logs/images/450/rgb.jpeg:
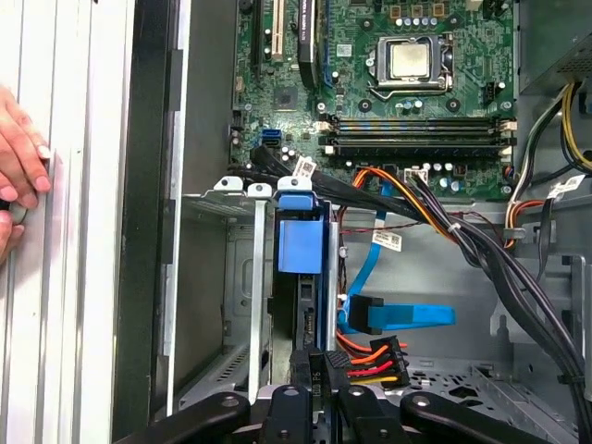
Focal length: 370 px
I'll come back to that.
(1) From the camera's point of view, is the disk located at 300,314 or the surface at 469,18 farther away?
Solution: That would be the surface at 469,18.
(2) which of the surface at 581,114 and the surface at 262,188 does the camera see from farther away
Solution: The surface at 581,114 is further.
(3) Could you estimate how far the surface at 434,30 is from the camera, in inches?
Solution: The depth is 12.6 in.
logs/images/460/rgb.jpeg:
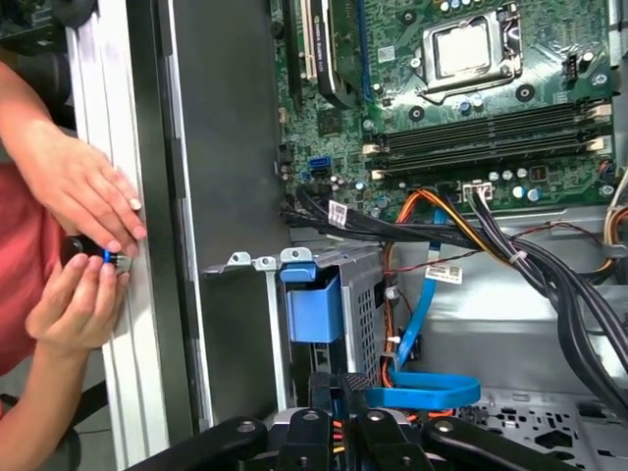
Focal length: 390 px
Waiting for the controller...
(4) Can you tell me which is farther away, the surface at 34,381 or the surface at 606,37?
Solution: The surface at 34,381 lies farther out.
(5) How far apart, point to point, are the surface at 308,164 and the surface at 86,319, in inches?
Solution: Somewhere around 11.8 in.
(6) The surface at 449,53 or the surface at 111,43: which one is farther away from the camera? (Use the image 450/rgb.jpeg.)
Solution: The farther one is the surface at 111,43.
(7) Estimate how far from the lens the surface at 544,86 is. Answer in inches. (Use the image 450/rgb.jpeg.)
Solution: Roughly 11.9 in.
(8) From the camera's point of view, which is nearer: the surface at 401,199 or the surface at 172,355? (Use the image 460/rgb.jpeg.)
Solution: The surface at 172,355 is nearer.
